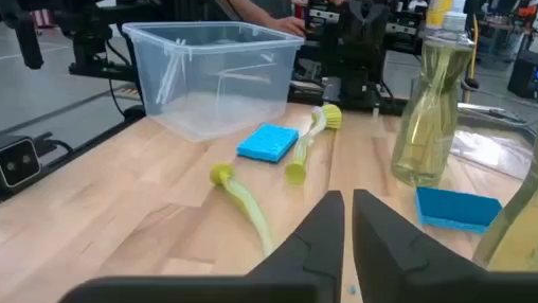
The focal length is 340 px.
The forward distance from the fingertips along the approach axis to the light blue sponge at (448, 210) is 10.3 in.
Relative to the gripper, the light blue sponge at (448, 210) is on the right.
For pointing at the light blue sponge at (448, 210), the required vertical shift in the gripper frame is down.
